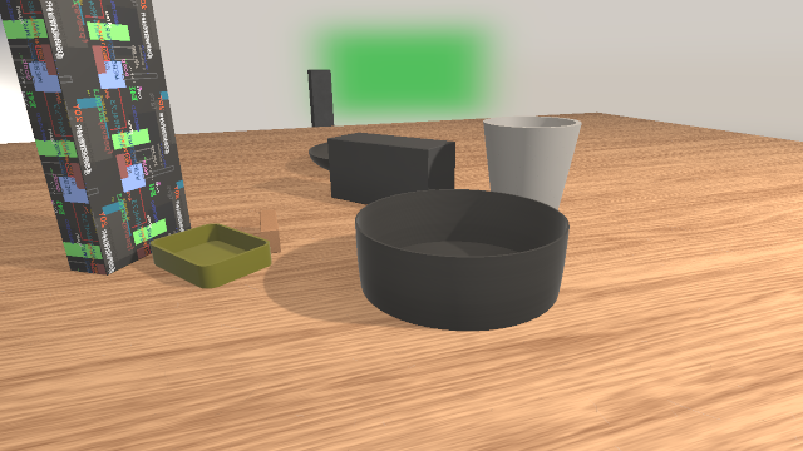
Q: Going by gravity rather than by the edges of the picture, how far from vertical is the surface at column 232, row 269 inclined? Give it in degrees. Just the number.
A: 0
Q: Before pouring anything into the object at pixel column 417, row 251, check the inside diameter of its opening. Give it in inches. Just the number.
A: 6
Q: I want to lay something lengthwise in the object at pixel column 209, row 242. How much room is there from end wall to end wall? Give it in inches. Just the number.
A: 3
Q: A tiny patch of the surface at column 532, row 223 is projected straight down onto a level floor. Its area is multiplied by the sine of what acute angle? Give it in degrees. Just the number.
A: 2
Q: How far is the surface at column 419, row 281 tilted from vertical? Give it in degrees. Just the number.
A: 1
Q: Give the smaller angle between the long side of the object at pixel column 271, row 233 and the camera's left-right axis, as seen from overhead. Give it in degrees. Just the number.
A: 73
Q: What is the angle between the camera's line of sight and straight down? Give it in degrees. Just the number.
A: 71
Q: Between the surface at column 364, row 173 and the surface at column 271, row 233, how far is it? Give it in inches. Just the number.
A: 6
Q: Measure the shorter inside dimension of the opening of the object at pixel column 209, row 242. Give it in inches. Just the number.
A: 2
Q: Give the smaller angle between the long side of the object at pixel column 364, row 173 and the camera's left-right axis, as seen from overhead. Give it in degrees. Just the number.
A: 36
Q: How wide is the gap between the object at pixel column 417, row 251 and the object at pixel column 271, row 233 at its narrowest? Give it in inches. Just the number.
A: 3
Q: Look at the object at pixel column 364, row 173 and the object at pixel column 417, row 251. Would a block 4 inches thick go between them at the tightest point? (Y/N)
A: N.
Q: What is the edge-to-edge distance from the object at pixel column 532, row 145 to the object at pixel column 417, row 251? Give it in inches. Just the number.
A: 2
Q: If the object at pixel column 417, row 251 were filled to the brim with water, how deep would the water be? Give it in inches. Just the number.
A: 2
